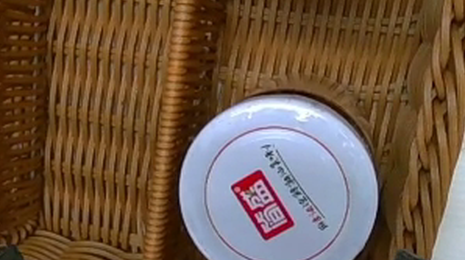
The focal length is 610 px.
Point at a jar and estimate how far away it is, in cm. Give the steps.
Position in the image: (278, 179)
Endpoints: (180, 192), (376, 192)
Span in the image = 376 - 180 = 196 px
Physical span ~ 6.0 cm
Depth = focal length * physical span / span in the image = 610 * 6.0 / 196 = 18.7 cm
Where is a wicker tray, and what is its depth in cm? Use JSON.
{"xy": [7, 7], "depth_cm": 25.8}
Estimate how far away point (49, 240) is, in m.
0.309
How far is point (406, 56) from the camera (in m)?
0.258
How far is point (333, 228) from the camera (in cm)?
18.6
